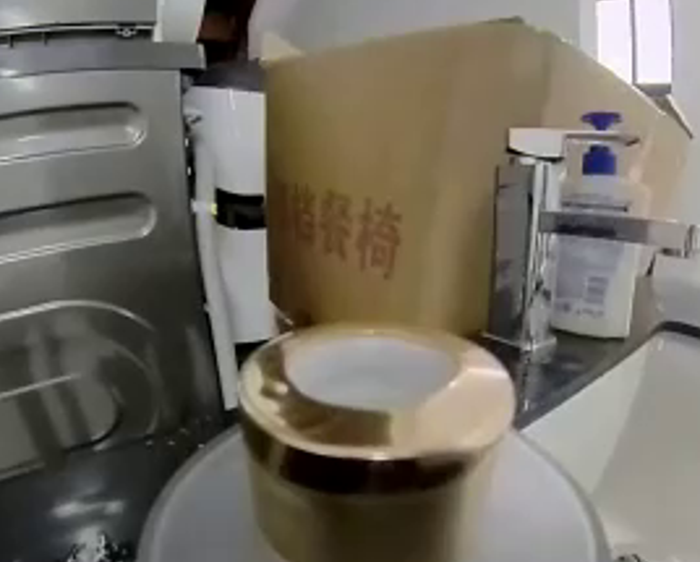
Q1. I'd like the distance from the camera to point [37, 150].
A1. Depth: 334 mm.

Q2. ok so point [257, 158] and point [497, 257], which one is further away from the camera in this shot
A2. The farther one is point [257, 158].

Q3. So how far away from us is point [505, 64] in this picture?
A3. Its depth is about 334 mm.

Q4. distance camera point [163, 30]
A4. 419 mm or so.

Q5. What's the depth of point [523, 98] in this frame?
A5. Depth: 332 mm.

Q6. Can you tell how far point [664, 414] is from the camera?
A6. About 320 mm.

